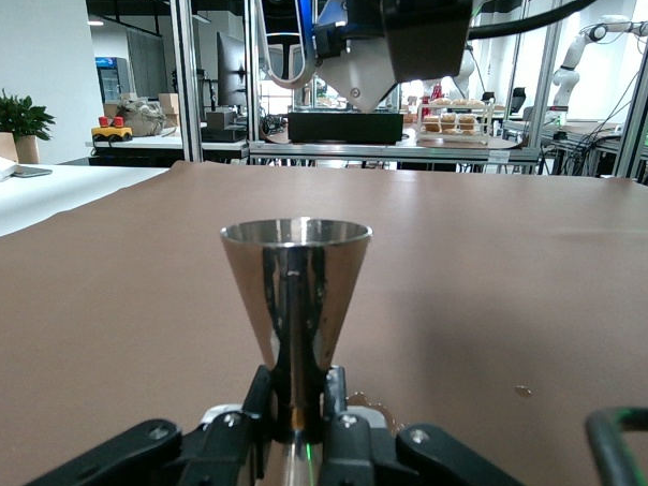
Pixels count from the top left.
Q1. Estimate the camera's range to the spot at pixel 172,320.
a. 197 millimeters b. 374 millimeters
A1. b

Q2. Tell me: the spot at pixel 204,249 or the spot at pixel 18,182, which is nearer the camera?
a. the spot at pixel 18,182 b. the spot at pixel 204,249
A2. b

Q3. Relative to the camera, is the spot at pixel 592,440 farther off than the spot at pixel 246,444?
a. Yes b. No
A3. a

